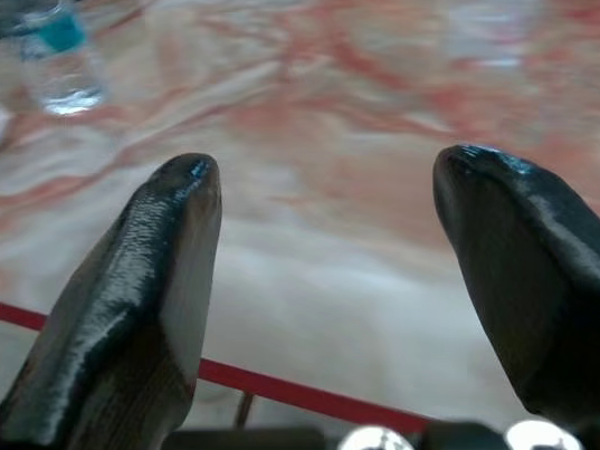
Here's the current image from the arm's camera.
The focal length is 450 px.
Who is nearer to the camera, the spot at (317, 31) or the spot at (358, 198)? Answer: Out of the spot at (317, 31) and the spot at (358, 198), closest to the camera is the spot at (358, 198).
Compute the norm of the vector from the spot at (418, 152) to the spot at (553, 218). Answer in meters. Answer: distance from the spot at (418, 152) to the spot at (553, 218) is roughly 0.18m
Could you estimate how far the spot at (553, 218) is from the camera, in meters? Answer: The distance between the lens and the spot at (553, 218) is 0.06m.
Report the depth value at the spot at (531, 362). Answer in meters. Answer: The estimated depth of the spot at (531, 362) from the camera is 0.07m.
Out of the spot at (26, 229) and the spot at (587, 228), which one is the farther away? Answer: Between the spot at (26, 229) and the spot at (587, 228), the one lying at greater depth is the spot at (26, 229).
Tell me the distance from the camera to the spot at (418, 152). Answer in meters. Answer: Looking through the camera, the spot at (418, 152) is about 0.24m away.
